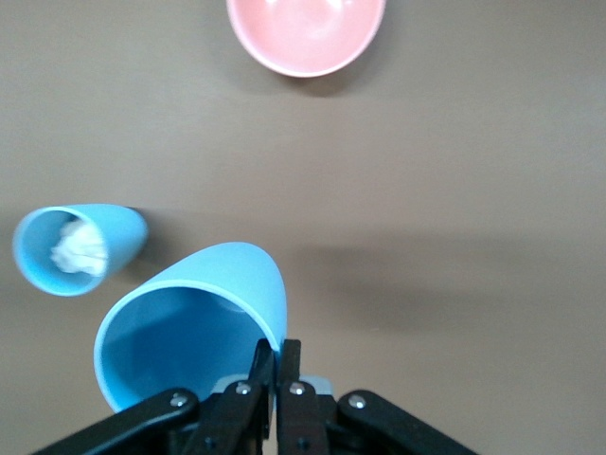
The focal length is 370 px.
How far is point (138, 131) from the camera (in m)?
0.392
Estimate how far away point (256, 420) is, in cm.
11.0
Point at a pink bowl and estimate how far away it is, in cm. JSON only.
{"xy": [301, 38], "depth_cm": 36.1}
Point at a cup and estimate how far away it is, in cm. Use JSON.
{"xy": [120, 227], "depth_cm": 35.1}
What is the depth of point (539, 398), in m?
0.440
